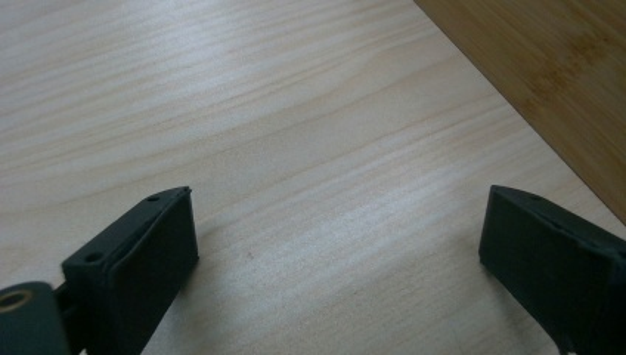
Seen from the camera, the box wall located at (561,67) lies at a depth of 10.5 centimeters.
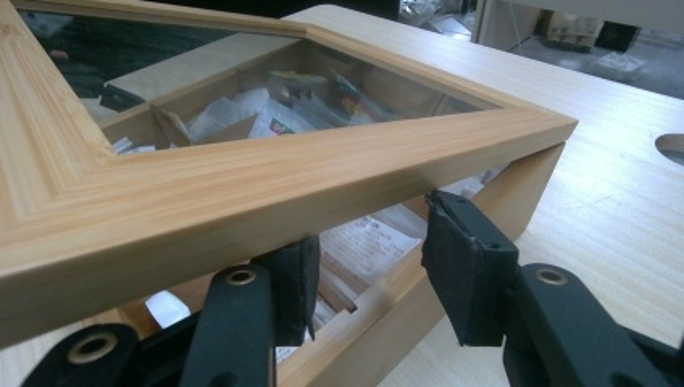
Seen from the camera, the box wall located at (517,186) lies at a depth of 17.4 centimeters.
